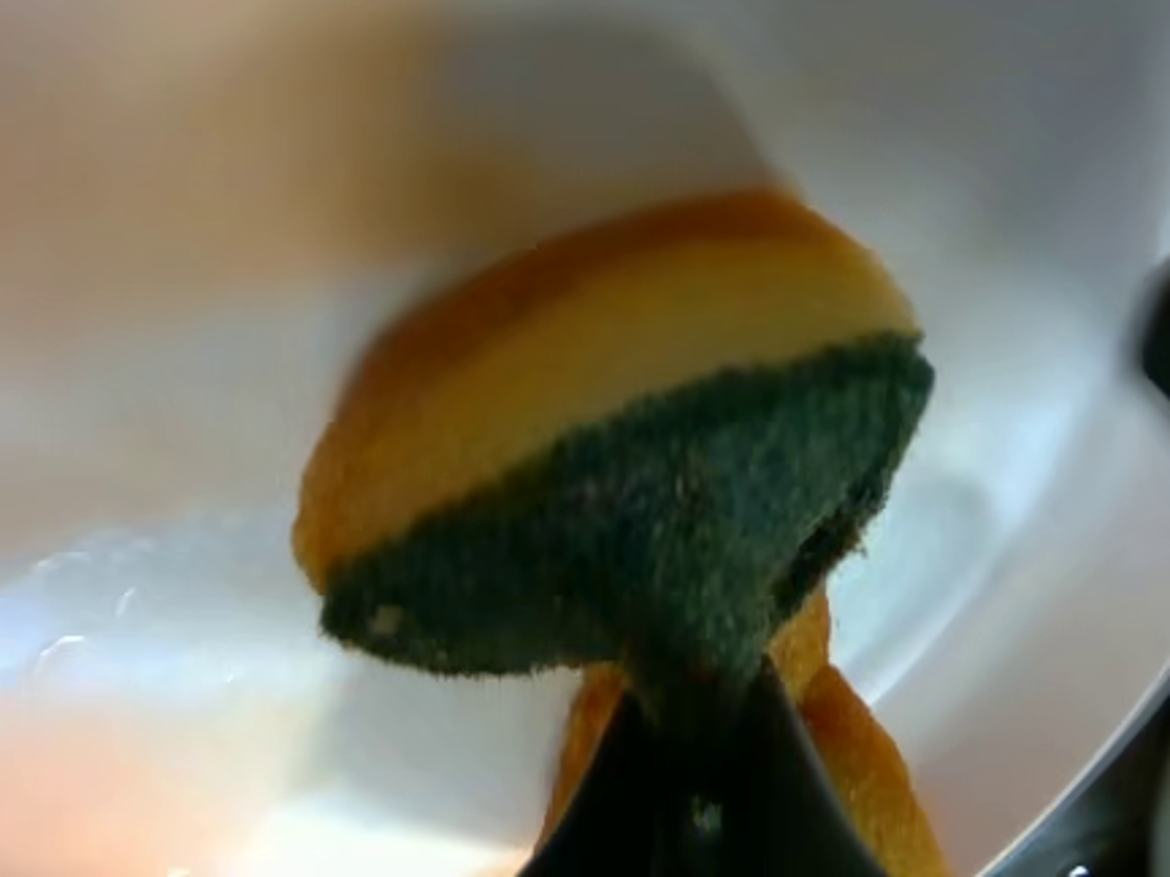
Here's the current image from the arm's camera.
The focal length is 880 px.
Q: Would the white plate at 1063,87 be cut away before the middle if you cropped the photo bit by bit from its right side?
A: Yes.
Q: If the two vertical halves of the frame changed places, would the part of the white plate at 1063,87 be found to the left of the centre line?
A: Yes.
